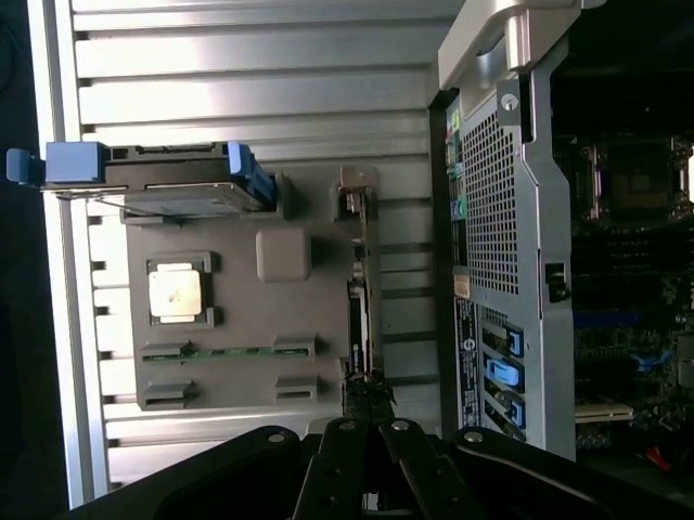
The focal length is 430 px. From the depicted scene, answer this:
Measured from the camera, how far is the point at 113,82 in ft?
1.21

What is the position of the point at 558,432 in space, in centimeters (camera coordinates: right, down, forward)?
(10.9, 8.6, 21.7)

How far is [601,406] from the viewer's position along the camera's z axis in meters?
0.36

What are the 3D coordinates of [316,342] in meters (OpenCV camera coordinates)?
(-0.026, 0.069, 0.376)

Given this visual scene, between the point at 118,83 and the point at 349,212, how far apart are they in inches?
9.21

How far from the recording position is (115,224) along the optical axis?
14.68 inches

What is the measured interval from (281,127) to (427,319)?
0.700 ft

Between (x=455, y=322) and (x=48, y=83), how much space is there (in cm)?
40.9

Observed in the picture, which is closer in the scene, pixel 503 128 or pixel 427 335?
pixel 503 128

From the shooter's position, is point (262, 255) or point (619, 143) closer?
point (262, 255)

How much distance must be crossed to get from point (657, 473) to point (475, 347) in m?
0.17

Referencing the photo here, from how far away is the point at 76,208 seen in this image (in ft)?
1.21

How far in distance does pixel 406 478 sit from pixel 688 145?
421 millimetres

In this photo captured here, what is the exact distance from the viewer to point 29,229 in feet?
4.01

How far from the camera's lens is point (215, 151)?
0.22 metres

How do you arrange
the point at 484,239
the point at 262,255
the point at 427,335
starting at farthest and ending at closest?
the point at 427,335 → the point at 484,239 → the point at 262,255

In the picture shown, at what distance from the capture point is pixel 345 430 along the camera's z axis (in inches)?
4.08

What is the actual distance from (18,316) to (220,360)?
1197 millimetres

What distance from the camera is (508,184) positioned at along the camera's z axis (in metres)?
0.25

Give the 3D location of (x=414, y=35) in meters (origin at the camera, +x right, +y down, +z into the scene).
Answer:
(0.060, -0.202, 0.373)

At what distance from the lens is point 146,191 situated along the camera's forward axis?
0.726 ft

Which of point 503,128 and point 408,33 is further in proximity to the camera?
point 408,33

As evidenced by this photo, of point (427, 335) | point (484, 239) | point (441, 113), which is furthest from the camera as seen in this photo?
point (427, 335)
